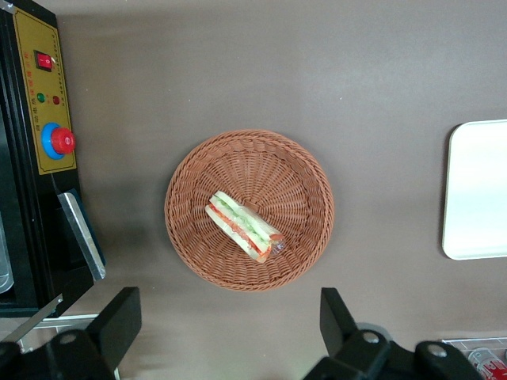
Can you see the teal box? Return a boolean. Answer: False
Where in the image do you see the basket, and how far from the camera (in cm)? Answer: (190, 198), 57.0 cm
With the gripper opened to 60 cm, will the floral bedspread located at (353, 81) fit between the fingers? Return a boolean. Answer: Not in view
